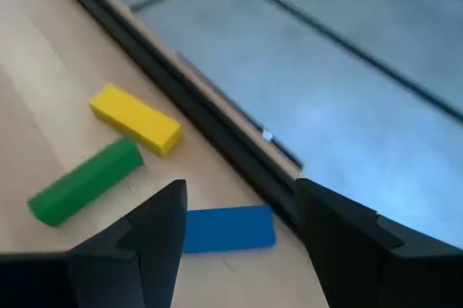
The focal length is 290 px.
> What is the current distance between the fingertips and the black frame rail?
12.2cm
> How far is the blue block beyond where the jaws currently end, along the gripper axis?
6.0cm
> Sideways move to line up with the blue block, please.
0.3cm to the left
